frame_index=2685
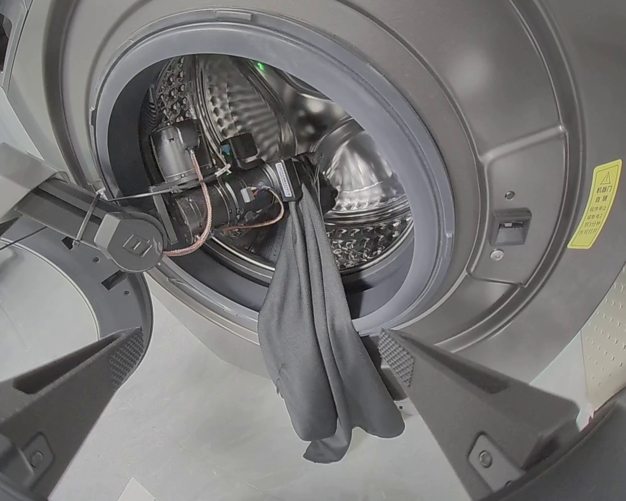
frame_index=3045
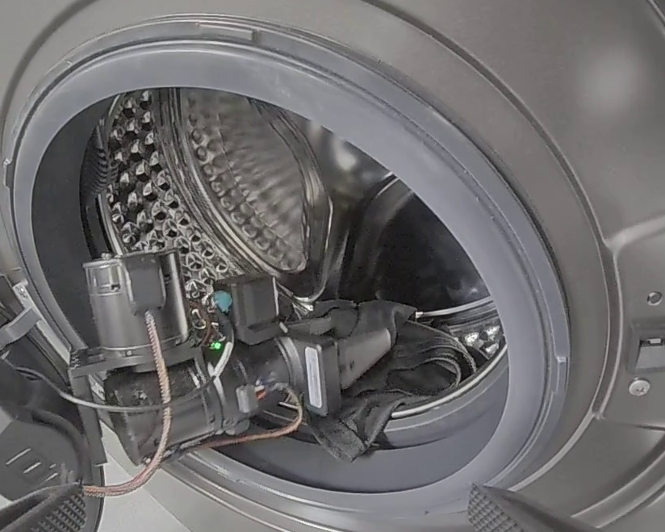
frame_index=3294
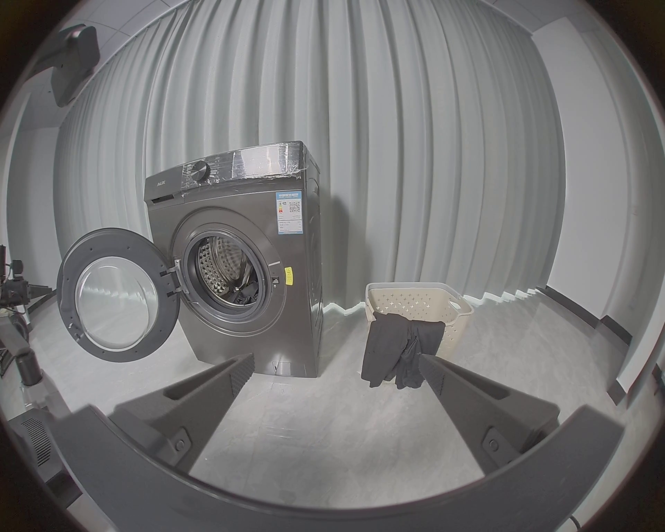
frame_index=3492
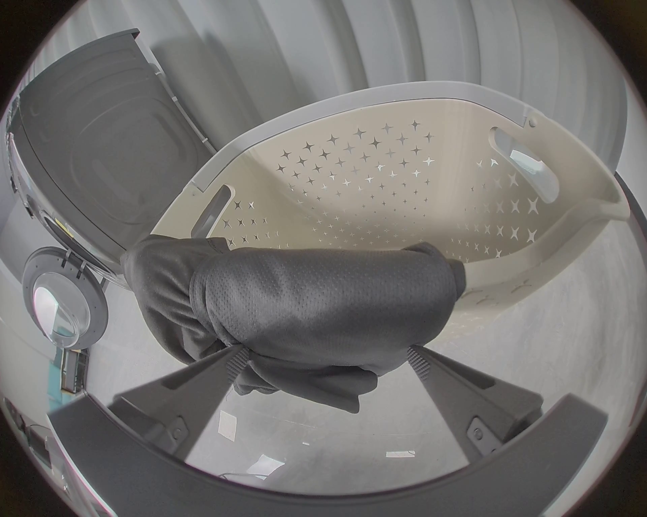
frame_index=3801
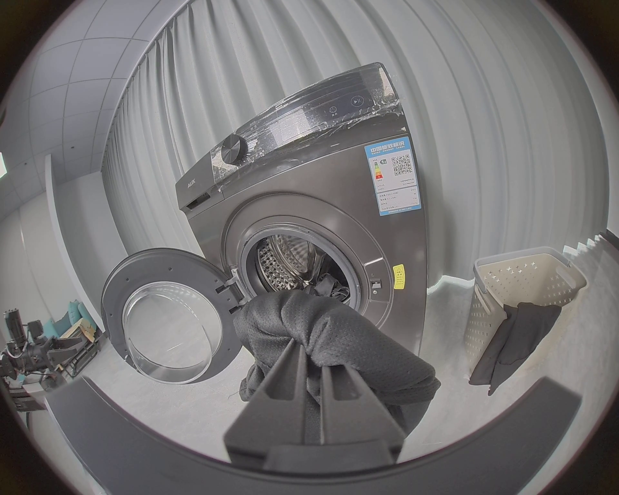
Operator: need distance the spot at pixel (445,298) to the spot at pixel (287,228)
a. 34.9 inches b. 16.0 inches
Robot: a. 34.9 inches
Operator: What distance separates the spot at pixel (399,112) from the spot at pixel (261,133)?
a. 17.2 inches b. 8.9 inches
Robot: b. 8.9 inches
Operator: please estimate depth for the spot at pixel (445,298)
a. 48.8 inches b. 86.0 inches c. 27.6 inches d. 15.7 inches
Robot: c. 27.6 inches
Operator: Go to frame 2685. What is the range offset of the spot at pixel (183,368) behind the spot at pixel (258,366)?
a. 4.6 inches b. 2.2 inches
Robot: a. 4.6 inches
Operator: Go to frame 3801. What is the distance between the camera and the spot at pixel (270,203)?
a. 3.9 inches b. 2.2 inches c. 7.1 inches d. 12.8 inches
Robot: d. 12.8 inches
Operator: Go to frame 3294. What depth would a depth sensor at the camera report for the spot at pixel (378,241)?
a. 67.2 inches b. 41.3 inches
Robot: b. 41.3 inches
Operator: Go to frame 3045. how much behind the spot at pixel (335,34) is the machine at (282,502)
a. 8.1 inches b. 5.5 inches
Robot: a. 8.1 inches
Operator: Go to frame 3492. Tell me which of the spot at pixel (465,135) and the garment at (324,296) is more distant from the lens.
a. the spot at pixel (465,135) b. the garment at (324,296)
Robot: a. the spot at pixel (465,135)
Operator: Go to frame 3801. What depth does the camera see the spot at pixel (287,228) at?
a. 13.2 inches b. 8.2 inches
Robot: a. 13.2 inches
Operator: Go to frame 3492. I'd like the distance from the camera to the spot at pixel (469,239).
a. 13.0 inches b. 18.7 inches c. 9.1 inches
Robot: c. 9.1 inches
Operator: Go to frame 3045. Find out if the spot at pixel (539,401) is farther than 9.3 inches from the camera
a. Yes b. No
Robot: b. No
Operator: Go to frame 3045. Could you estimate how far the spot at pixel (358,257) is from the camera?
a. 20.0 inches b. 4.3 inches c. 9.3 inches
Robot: a. 20.0 inches
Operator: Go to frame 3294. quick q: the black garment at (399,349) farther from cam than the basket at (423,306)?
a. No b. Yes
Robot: a. No
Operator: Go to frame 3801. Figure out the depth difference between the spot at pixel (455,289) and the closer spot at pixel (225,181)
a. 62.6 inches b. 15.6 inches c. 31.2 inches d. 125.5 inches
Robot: b. 15.6 inches
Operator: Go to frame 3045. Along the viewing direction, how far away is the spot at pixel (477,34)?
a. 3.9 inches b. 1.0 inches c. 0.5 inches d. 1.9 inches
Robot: a. 3.9 inches
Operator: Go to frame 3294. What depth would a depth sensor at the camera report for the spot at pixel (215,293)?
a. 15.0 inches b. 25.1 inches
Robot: b. 25.1 inches
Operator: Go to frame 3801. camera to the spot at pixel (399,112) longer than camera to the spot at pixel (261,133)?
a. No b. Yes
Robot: a. No
